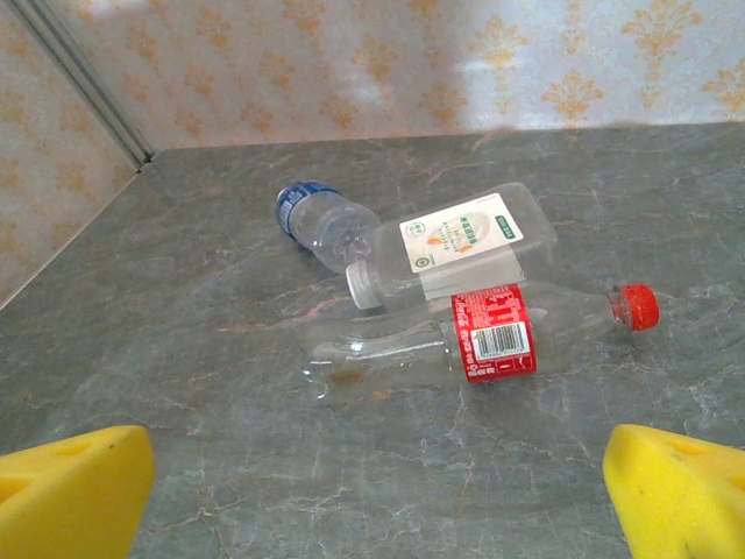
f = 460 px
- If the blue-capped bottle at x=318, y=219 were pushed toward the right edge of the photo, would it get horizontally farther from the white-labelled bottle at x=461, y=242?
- No
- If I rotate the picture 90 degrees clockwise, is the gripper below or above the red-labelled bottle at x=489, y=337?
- Above
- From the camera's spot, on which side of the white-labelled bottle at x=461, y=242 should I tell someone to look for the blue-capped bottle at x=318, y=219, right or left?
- Left
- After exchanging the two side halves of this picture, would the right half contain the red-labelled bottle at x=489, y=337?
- No
